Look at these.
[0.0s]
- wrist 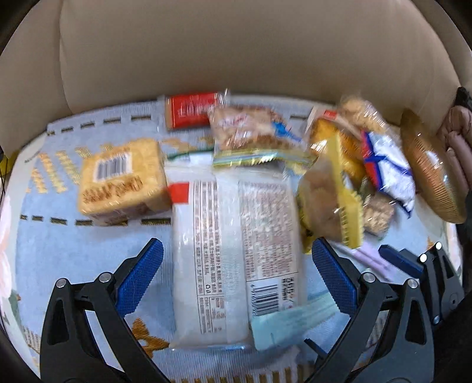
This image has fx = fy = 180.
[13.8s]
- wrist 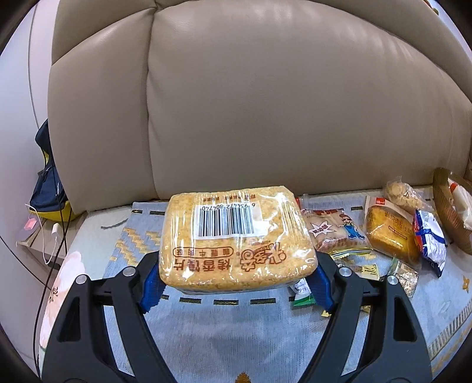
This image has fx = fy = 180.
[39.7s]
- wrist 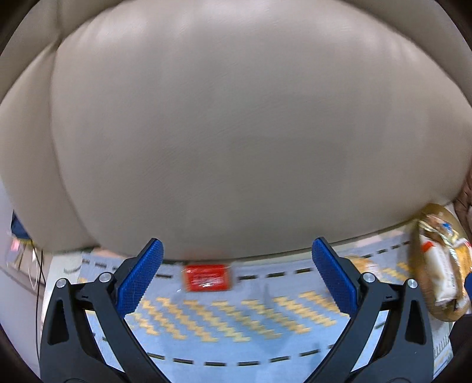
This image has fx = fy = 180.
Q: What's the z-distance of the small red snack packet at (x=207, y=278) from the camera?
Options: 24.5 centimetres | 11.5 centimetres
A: 24.5 centimetres
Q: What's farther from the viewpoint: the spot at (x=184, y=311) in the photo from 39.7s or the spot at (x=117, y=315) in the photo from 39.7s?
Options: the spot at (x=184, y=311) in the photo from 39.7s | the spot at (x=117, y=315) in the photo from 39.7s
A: the spot at (x=184, y=311) in the photo from 39.7s
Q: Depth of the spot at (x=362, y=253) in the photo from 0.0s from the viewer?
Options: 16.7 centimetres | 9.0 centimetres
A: 16.7 centimetres
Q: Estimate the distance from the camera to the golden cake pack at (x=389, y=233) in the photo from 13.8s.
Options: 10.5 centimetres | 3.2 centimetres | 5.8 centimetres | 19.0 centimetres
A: 19.0 centimetres
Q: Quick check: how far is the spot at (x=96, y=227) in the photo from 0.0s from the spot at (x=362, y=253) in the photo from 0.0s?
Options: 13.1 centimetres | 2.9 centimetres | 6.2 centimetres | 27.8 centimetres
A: 27.8 centimetres
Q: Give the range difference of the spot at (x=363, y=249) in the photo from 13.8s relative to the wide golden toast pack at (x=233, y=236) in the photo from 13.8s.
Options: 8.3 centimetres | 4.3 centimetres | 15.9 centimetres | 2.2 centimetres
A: 8.3 centimetres
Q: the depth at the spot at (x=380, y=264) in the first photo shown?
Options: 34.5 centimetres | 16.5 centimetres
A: 16.5 centimetres
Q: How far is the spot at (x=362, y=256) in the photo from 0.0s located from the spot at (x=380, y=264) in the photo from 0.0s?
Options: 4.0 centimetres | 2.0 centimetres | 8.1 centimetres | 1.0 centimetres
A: 4.0 centimetres
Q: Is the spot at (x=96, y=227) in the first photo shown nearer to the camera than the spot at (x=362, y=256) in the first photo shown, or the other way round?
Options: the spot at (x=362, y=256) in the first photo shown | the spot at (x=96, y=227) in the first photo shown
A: the spot at (x=96, y=227) in the first photo shown
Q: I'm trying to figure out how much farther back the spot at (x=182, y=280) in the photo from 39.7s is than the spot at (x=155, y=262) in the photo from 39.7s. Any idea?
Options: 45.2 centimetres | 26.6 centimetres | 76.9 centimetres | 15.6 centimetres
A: 15.6 centimetres
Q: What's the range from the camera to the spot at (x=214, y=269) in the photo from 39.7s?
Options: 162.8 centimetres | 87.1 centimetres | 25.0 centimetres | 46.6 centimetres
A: 25.0 centimetres
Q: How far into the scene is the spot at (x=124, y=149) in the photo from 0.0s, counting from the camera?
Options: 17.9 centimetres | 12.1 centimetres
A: 12.1 centimetres
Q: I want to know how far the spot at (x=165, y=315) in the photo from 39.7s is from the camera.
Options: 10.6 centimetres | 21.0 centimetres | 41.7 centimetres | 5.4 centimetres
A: 21.0 centimetres
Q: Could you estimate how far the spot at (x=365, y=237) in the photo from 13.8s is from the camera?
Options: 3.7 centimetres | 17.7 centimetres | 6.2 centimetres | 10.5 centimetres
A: 17.7 centimetres
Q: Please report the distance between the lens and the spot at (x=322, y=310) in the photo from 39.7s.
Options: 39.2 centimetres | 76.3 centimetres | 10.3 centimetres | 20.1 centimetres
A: 20.1 centimetres
